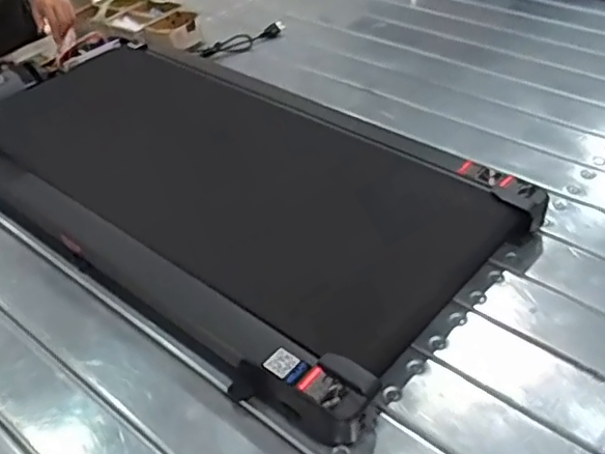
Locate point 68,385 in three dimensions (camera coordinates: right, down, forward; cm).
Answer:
(-30.1, 20.4, 84.0)

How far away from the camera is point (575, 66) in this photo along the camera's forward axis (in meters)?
1.531

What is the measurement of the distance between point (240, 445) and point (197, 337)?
0.516 ft

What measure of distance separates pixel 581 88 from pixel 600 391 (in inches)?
38.53

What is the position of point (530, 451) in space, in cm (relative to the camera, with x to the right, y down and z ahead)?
(25.1, 24.7, 70.2)

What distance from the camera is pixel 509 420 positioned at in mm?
740

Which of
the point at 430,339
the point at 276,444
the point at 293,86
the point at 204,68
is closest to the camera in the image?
the point at 276,444

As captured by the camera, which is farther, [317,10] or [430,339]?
[317,10]

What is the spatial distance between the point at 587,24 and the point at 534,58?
0.221 metres

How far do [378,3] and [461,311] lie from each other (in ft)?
4.849

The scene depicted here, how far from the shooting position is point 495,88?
1.479 meters

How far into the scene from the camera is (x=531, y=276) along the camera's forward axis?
3.063ft

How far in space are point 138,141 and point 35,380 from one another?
0.430 metres

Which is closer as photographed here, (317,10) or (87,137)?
(87,137)

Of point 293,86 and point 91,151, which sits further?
point 293,86

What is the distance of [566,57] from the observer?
154.7 cm

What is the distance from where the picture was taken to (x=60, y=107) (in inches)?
47.31

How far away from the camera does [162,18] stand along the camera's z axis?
5.446 ft

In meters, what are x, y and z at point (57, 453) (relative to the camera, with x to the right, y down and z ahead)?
(-0.289, 0.267, 0.767)

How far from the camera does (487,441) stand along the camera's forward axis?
2.362 ft

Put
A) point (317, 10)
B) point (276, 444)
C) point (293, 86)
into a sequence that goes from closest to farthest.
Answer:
point (276, 444)
point (293, 86)
point (317, 10)

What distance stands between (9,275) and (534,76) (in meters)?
1.297

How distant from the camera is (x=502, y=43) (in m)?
1.711
